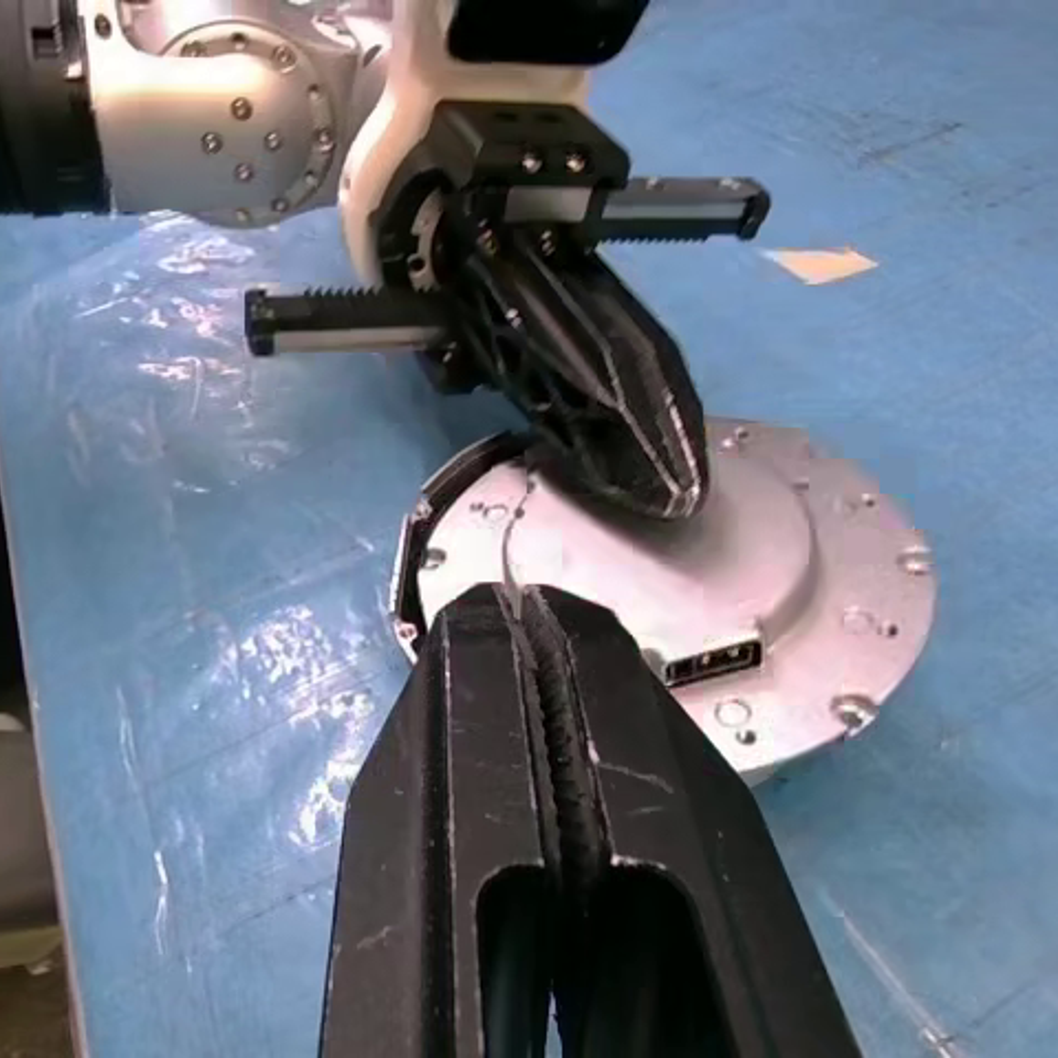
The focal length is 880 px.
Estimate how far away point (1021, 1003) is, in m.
0.149
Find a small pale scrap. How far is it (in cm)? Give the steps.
Position in the image: (814, 265)
Endpoints: (783, 267), (876, 264)
Size in the image = √((876 − 783)² + (267 − 264)²) = 93 px
Physical size ≈ 3.1 cm
Distance from the camera = focal length × physical size ÷ size in the image = 880 × 3.1 ÷ 93 = 29.3 cm
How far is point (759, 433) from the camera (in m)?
0.181
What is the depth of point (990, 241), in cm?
30.1
